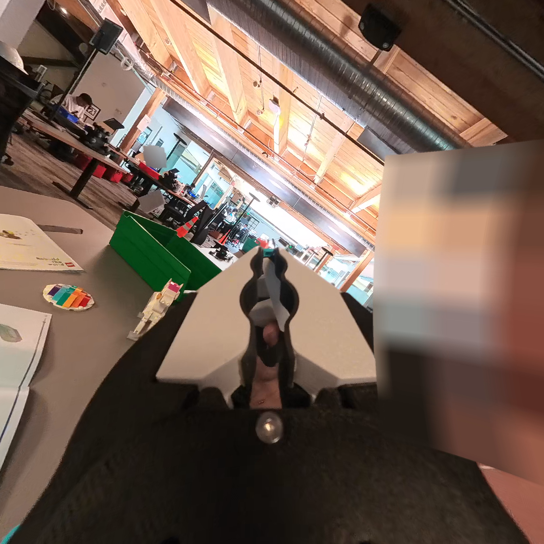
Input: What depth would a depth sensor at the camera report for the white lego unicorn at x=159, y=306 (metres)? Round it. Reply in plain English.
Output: The white lego unicorn at x=159, y=306 sits about 0.4 m away.
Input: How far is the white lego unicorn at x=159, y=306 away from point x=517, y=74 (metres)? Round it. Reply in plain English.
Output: Around 2.7 m.
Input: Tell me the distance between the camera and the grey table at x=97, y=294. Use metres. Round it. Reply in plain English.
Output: Around 0.4 m.
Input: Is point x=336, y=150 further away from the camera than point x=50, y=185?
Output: Yes
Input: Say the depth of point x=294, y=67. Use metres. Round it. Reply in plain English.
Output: Looks like 2.3 m.
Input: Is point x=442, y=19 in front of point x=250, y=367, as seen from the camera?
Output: No
